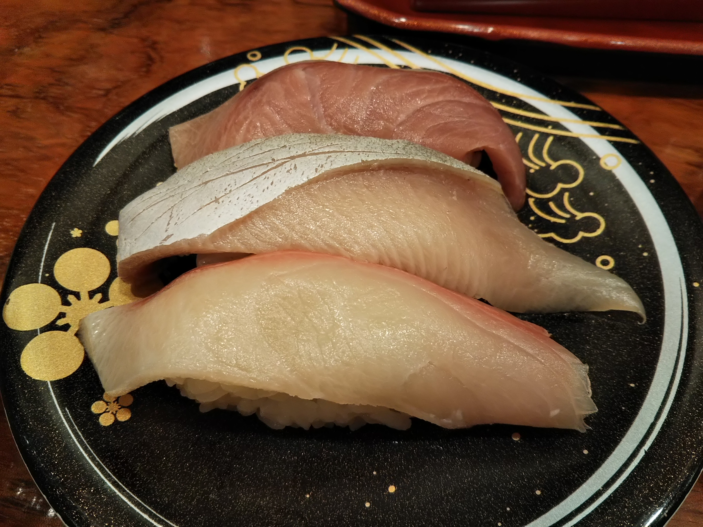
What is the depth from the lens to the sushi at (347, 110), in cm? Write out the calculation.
Opposite edges: (172, 127), (525, 170)
Real size across the line of sight ≈ 8.4 cm
Size in pixels = √((525 − 172)² + (170 − 127)²) = 356 px
Focal length ≈ 610 px
Distance from the camera = focal length × real size ÷ size in pixels = 610 × 8.4 ÷ 356 = 14.4 cm
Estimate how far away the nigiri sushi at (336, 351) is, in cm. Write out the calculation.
Opposite edges: (84, 348), (574, 355)
Real size across the line of sight ≈ 9.1 cm
Size in pixels = √((574 − 84)² + (355 − 348)²) = 490 px
Distance from the camera = focal length × real size ÷ size in pixels = 610 × 9.1 ÷ 490 = 11.3 cm
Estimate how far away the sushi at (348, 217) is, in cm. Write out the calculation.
Opposite edges: (116, 246), (633, 289)
Real size across the line of sight ≈ 10.8 cm
Size in pixels = √((633 − 116)² + (289 − 246)²) = 519 px
Distance from the camera = focal length × real size ÷ size in pixels = 610 × 10.8 ÷ 519 = 12.7 cm
